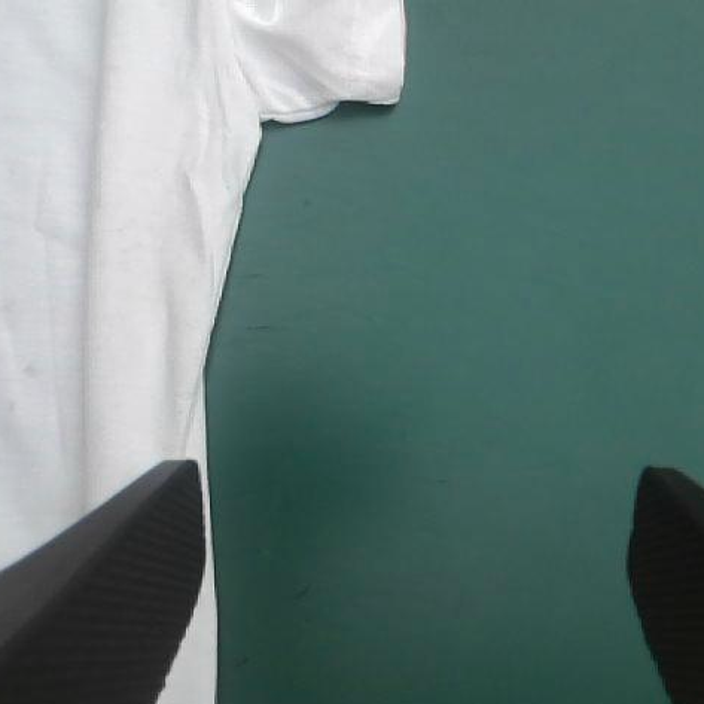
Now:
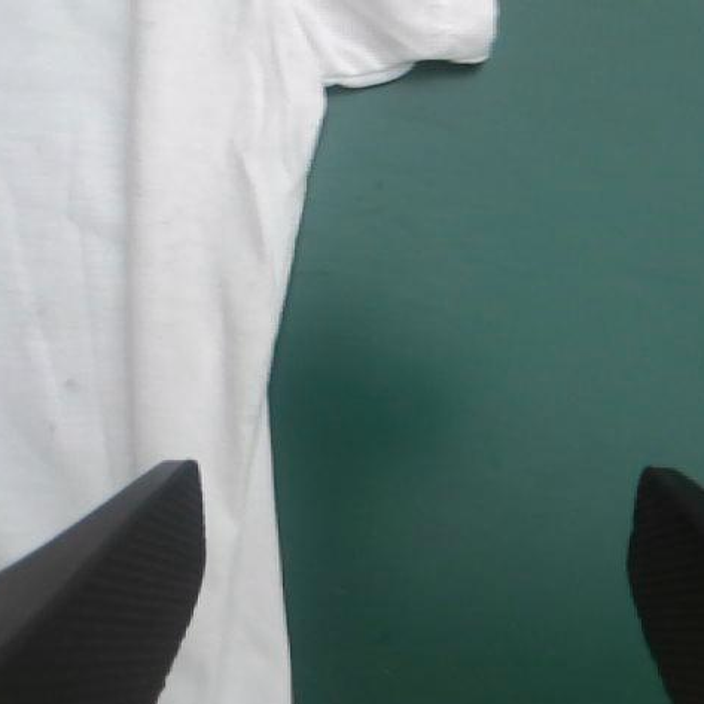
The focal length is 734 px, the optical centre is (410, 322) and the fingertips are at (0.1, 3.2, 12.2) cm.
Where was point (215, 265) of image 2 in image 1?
[162, 265]
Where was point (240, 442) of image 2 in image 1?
[177, 415]
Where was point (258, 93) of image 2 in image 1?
[203, 124]
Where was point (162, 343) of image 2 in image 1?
[114, 331]
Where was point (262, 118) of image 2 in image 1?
[206, 144]
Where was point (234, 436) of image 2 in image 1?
[172, 411]
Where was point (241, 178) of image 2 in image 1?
[186, 193]
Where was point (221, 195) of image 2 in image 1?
[169, 208]
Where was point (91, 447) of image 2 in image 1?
[46, 423]
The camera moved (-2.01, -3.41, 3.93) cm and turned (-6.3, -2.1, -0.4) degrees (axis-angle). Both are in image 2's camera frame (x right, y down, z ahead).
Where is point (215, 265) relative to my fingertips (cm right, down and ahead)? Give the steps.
Same point in image 1: (162, 265)
Lens distortion: small
Corrected for the turn = (162, 265) rotated by (6.3, 2.1, 0.4) degrees = (189, 182)
Disparity in y = 182 - 265 = -83 px
Pixels from centre = 182 - 322 = -140 px
Depth = (focal length × move down - pixels from centre × move ahead) / disparity = (734 × (-3.41) - (-140) × 3.93) / (-83) = (-2502.94 - (-550.2)) / (-83) = -1952.74 / (-83) = 23.5 cm
Right of the camera = (x - centre x) × depth / focal length = (215 - 410) × 23.5 / 734 = -6.2 cm
Down from the camera = (y - centre y) × depth / focal length = (265 - 322) × 23.5 / 734 = -1.8 cm
Offset = (right, down, depth) - fingertips = (-6.2, -1.8, 23.5) - (0.1, 3.2, 12.2) = (-6.3, -5.0, 11.3) cm
Between the fingers? no
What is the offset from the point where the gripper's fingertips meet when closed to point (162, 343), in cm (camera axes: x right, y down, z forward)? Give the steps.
Same point in image 1: (114, 331)
Lens distortion: small
Corrected for the turn = (114, 331) rotated by (6.3, 2.1, 0.4) degrees = (144, 249)
Disparity in y = 249 - 343 = -94 px
Pixels from centre = 249 - 322 = -73 px
Depth = (focal length × move down - pixels from centre × move ahead) / disparity = (734 × (-3.41) - (-73) × 3.93) / (-94) = (-2502.94 - (-286.89)) / (-94) = -2216.05 / (-94) = 23.6 cm
Right of the camera = (x - centre x) × depth / focal length = (162 - 410) × 23.6 / 734 = -8.0 cm
Down from the camera = (y - centre y) × depth / focal length = (343 - 322) × 23.6 / 734 = 0.7 cm
Offset = (right, down, depth) - fingertips = (-8.0, 0.7, 23.6) - (0.1, 3.2, 12.2) = (-8.1, -2.5, 11.4) cm
Between the fingers? no
